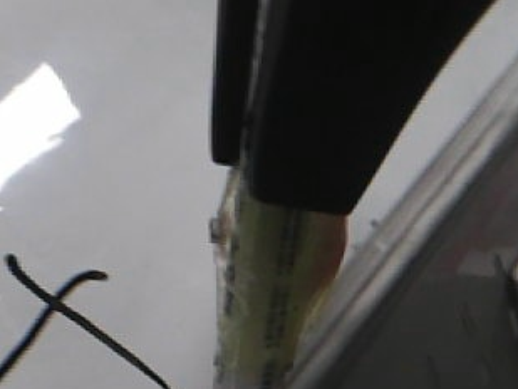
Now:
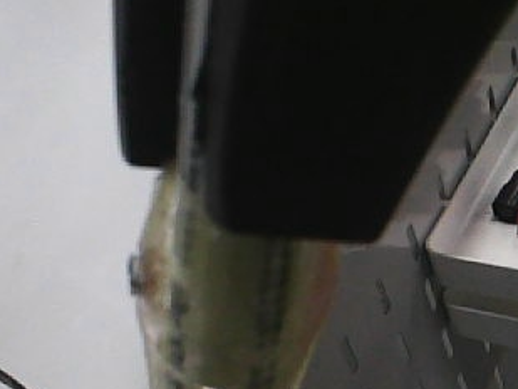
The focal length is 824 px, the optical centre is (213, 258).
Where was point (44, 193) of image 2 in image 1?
[170, 206]
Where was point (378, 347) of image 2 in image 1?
[460, 368]
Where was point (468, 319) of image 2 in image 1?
out of view
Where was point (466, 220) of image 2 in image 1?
out of view
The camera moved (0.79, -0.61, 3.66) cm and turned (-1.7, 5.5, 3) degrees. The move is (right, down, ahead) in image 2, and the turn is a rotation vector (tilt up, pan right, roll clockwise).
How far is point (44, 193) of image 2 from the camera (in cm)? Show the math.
In image 1: (170, 206)
Lens distortion: small
Corrected for the turn = (170, 206) rotated by (1.7, -5.5, -3) degrees = (87, 185)
Parallax in x = 87 - 44 = 43 px
Pixels from centre = 87 - 213 = -126 px
Depth = (focal length * move right - pixels from centre * move ahead) / parallax = (824 * 0.79 - (-126) * 3.66) / 43 = (650.96 - (-461.16)) / 43 = 1112.12 / 43 = 25.9 cm
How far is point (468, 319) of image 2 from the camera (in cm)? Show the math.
In image 1: out of view, so can't triangulate
Depth by eye ~ 46.9 cm
